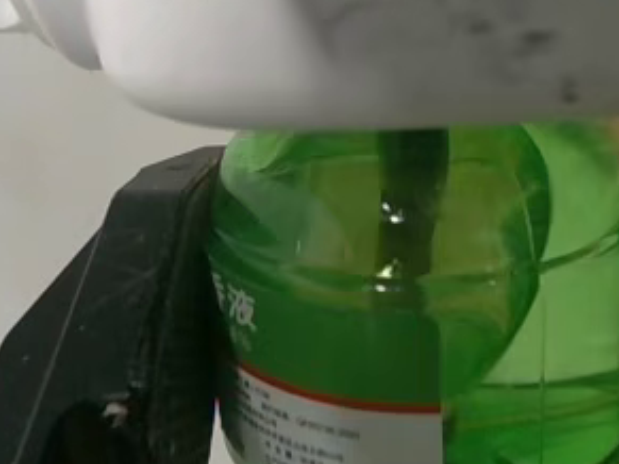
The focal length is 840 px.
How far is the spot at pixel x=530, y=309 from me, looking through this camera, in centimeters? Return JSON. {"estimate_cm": 6.8}
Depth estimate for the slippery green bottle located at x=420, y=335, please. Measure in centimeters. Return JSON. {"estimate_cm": 6.7}
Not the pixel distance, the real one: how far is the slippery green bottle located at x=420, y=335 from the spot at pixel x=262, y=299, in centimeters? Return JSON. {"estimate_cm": 1.3}
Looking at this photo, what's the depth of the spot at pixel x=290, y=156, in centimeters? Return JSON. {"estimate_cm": 7.3}
